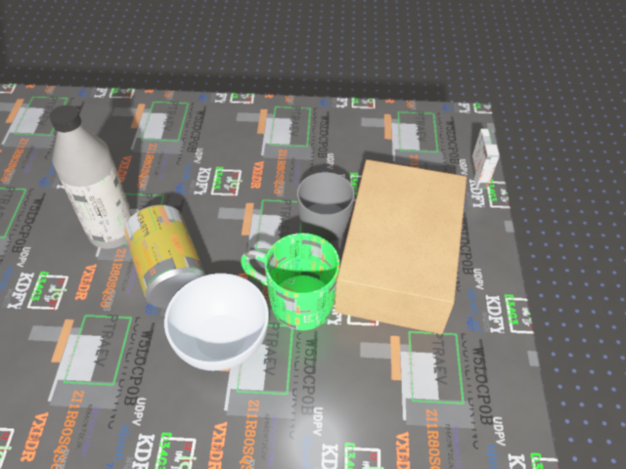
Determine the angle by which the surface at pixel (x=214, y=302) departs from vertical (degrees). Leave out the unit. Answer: 45
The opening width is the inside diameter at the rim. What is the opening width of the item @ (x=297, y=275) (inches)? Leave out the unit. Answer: 3
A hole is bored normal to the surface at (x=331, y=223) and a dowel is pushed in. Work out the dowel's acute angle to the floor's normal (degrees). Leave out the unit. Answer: 88
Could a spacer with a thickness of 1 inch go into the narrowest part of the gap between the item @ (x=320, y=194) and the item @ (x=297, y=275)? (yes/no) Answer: yes
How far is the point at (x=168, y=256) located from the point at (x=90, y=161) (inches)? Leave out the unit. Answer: 5
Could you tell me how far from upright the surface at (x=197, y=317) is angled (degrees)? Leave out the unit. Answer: 51
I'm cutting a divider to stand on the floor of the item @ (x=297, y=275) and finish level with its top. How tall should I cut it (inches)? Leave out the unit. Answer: 3
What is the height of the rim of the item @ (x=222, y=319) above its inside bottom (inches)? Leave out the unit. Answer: 2
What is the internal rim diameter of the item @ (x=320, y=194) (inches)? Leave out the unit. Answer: 3
